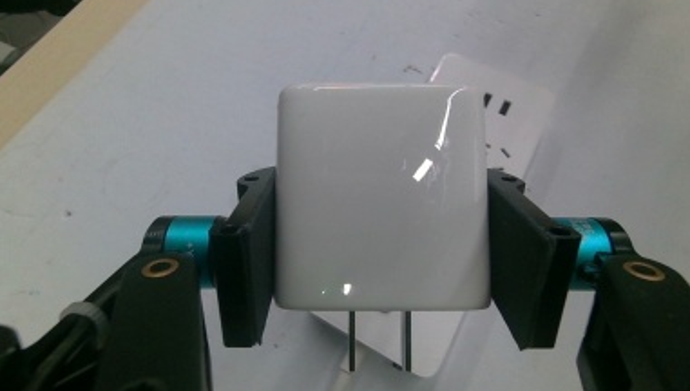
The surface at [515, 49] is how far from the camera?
329 millimetres
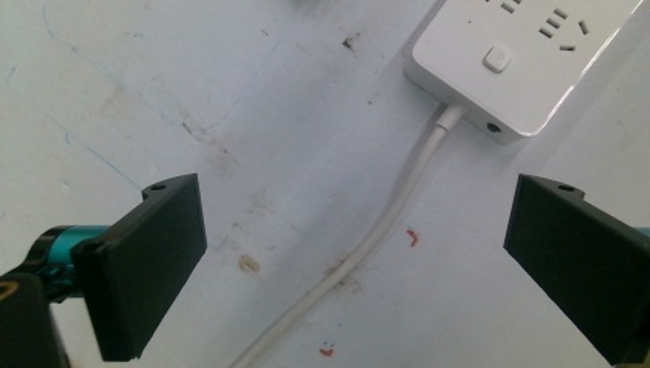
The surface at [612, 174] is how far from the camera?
206 millimetres
